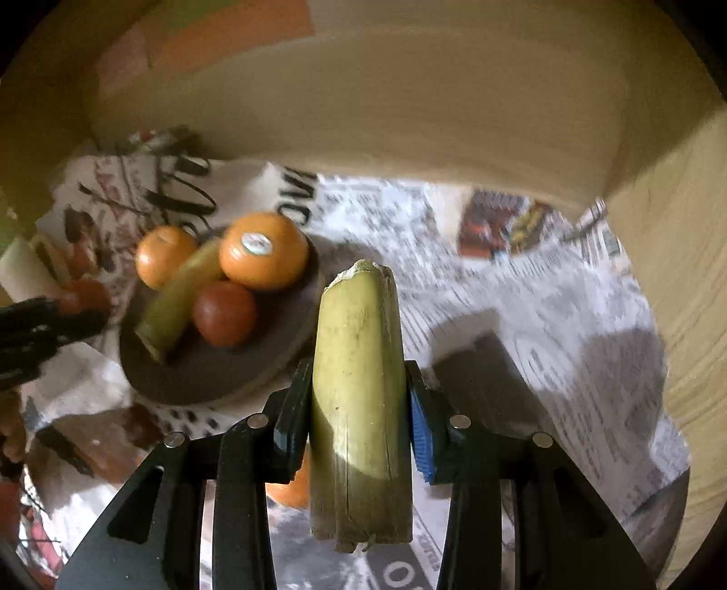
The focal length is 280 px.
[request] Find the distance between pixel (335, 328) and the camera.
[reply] roughly 10.6 cm
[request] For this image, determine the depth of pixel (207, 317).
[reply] roughly 16.3 cm
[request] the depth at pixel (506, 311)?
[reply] roughly 19.9 cm
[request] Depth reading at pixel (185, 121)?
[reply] roughly 26.3 cm
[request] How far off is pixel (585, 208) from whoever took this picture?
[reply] roughly 22.0 cm
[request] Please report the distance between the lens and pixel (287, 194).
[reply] roughly 28.6 cm
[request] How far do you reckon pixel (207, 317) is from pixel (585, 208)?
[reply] roughly 37.0 cm
